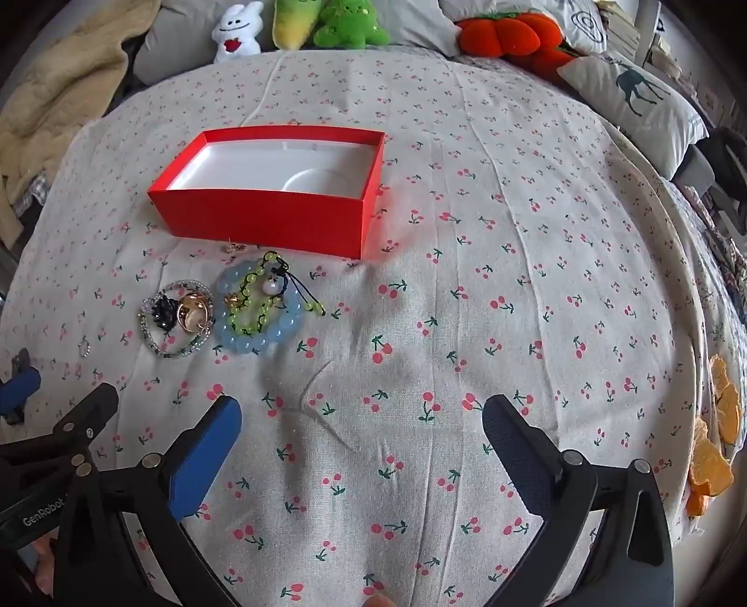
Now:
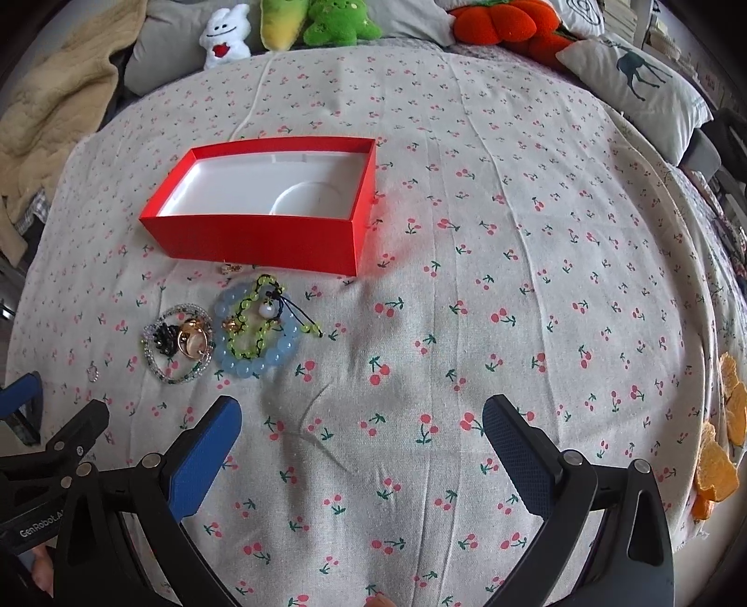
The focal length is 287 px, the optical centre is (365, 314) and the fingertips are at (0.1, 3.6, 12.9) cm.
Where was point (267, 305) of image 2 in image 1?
[271, 281]
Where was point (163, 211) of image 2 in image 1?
[171, 186]
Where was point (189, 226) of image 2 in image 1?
[198, 200]
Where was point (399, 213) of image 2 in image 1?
[403, 205]
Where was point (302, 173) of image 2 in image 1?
[312, 160]
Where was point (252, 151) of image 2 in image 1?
[264, 136]
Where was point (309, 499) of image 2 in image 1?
[307, 478]
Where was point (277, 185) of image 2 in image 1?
[286, 169]
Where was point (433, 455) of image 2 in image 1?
[436, 433]
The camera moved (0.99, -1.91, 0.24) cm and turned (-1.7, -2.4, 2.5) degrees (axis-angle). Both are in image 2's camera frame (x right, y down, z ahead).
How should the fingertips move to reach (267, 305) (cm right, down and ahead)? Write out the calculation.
In image 1: (271, 281)
Lens distortion: small
Without the rotation = (271, 281) rotated by (1.7, 2.4, -2.5) degrees = (282, 277)
Disparity in y = 277 − 305 = -28 px
Pixels from centre = 277 − 314 = -37 px
Depth = (focal length × move down − pixels from centre × move ahead) / disparity = (287 × (-1.91) − (-37) × 0.24) / (-28) = (-548.17 − (-8.88)) / (-28) = -539.29 / (-28) = 19.3 cm
Right of the camera ≈ -6.8 cm
Down from the camera ≈ -0.7 cm
From the fingertips = (right, down, depth) − fingertips = (-6.8, -0.7, 19.3) − (0.1, 3.6, 12.9) = (-6.9, -4.3, 6.4) cm
Is that point where the fingertips would close? no
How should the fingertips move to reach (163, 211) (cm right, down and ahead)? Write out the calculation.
In image 1: (171, 186)
Lens distortion: too large to triangulate
Depth by eye ≈ 19.1 cm
Right of the camera ≈ -17.5 cm
Down from the camera ≈ -9.0 cm
From the fingertips = (right, down, depth) − fingertips = (-17.5, -9.0, 19.1) − (0.1, 3.6, 12.9) = (-17.6, -12.6, 6.2) cm
Is that point where the fingertips would close? no
